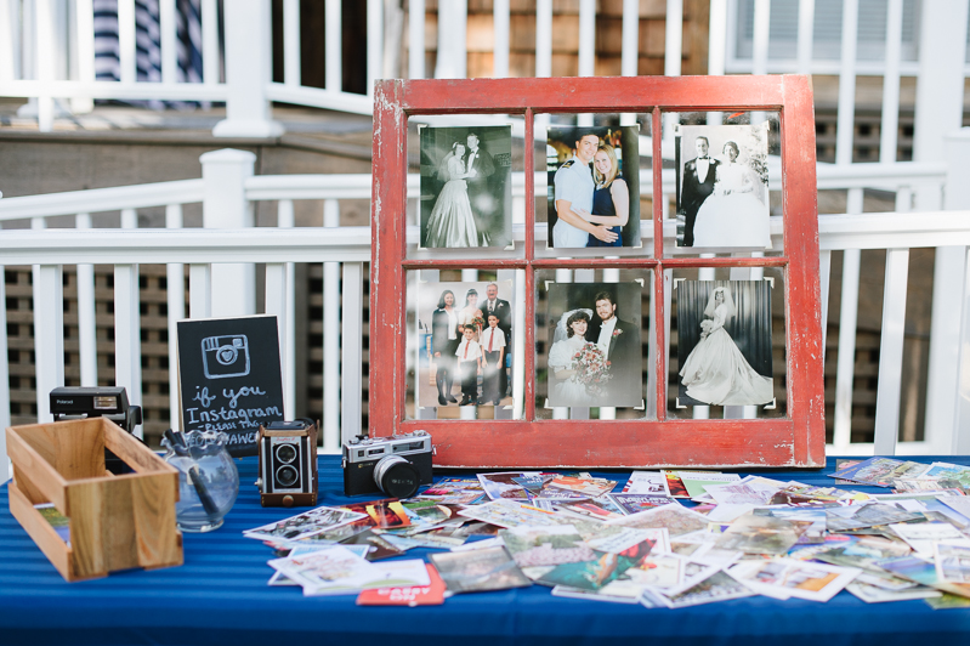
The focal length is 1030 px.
(1) is the wooden crate at 94,498 nearer to camera compared to the color photograph at 594,186
Answer yes or no.
Solution: yes
(2) Looking at this photo, what's the depth of the photo of bride in white gown at 722,361 (metres)?
Solution: 1.66 meters
(3) I want to know how far the glass jar at 202,479 is from the camera. Give it in metres.
Solution: 1.37 meters
(4) distance from the wooden crate at 94,498 to the photo of bride in white gown at 722,361 (metres)?
Solution: 0.96 meters
(5) depth from camera for the point at 571,363
Give it in metres.
Solution: 1.64 meters
(6) How far off is the color photograph at 594,186 from the glass jar at 202,479 (metres)?
Solution: 0.75 meters
